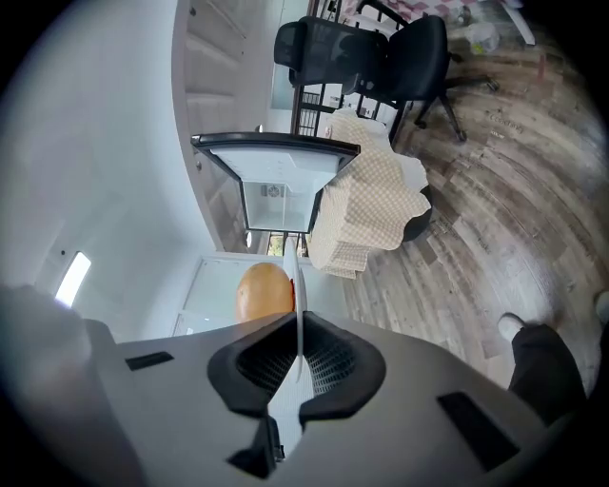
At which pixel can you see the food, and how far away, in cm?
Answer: (265, 291), 12.6 cm
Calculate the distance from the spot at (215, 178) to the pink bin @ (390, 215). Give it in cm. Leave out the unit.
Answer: No pink bin in this image
